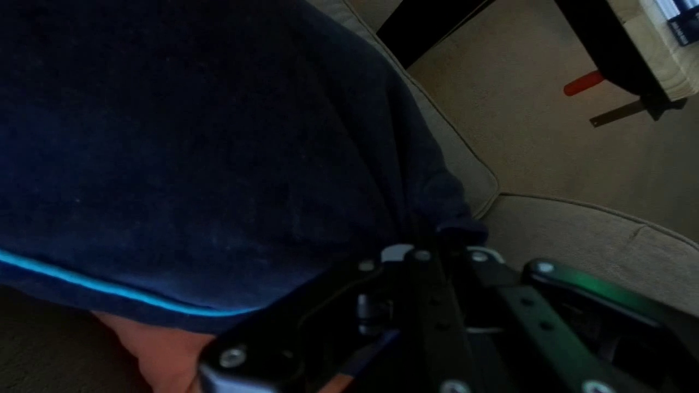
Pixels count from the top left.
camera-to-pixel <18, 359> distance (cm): 25
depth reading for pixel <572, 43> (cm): 143
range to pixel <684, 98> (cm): 51
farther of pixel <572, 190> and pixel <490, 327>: pixel <572, 190>
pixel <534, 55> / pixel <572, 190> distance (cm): 48
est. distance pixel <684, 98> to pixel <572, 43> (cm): 108
